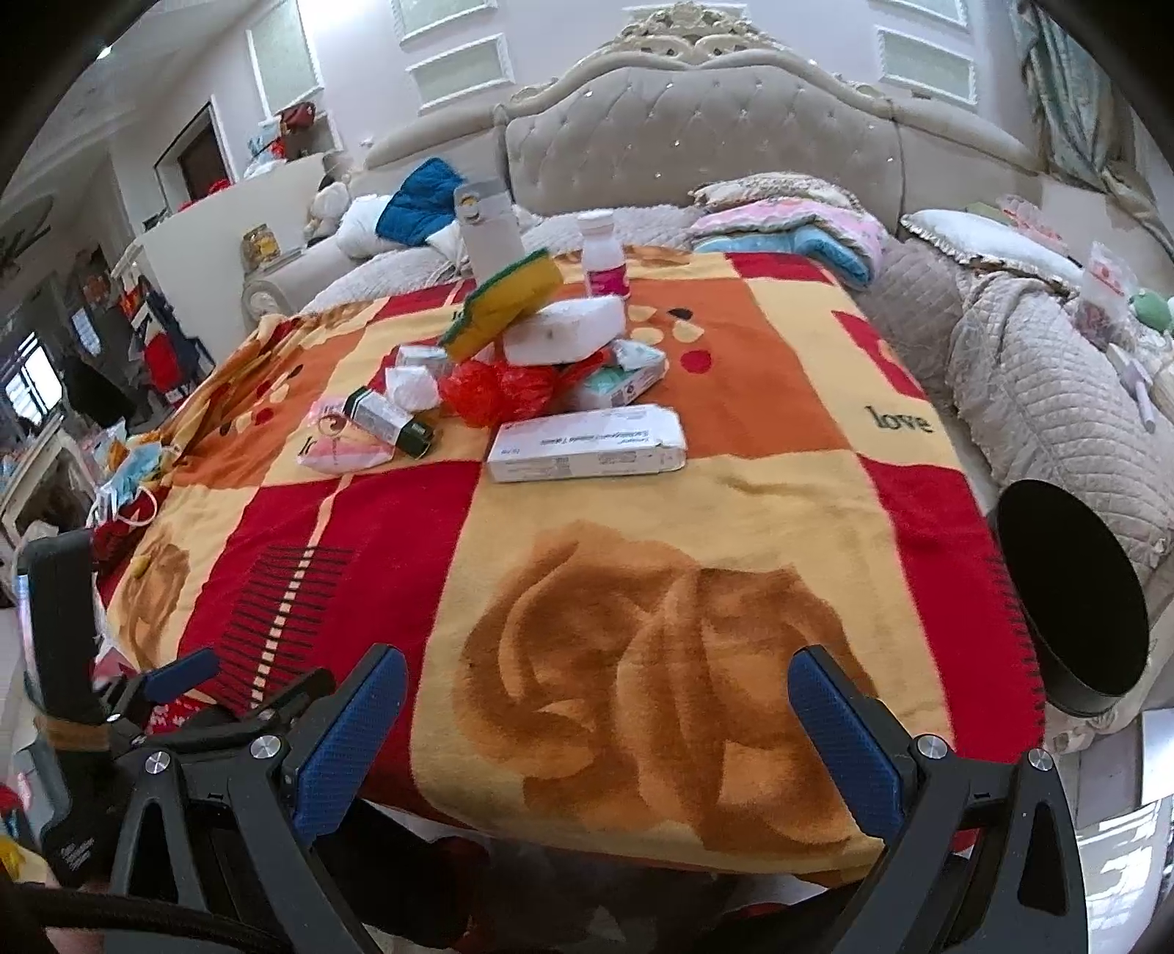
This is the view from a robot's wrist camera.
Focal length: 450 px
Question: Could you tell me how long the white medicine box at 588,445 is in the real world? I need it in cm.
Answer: 12.7

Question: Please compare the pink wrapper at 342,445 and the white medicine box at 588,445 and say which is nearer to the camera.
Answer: white medicine box

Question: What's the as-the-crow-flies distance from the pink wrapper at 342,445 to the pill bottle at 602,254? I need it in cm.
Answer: 33.3

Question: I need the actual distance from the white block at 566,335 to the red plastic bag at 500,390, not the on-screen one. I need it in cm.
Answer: 6.0

